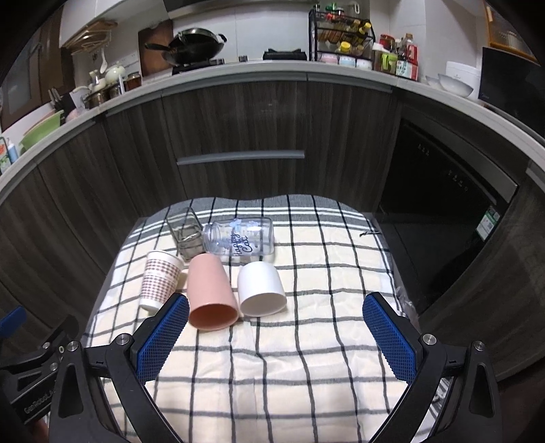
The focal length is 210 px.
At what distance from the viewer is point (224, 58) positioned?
63.4cm

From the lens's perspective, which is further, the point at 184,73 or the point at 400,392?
the point at 184,73

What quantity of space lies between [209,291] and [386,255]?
1.087ft

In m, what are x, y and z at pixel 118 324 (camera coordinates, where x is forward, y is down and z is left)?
(0.271, 0.160, 0.282)

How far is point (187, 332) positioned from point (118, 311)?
0.158 m

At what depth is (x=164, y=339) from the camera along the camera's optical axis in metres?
0.077

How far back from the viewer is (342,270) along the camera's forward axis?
35.8 centimetres

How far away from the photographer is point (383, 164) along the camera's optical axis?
2.796 feet

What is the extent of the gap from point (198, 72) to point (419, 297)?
3.831ft

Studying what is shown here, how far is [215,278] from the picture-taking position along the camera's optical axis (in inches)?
11.17

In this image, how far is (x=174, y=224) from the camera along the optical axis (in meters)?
0.438

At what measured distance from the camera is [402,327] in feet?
0.238

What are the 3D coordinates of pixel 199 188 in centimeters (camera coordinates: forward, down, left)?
(96.7, -22.9, 37.6)

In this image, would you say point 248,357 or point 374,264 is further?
point 374,264

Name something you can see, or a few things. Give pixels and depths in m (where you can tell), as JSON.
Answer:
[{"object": "white cup", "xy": [261, 288], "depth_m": 0.266}, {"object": "clear printed jar", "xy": [242, 238]}, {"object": "checked cloth", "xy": [307, 357], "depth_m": 0.253}, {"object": "pink cup", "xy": [209, 292], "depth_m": 0.257}, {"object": "black appliance", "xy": [442, 204], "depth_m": 0.493}, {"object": "houndstooth paper cup", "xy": [159, 277], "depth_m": 0.286}]

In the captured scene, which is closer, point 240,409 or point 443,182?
point 240,409

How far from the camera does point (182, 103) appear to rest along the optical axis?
66.4 cm

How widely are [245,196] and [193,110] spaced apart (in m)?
0.480
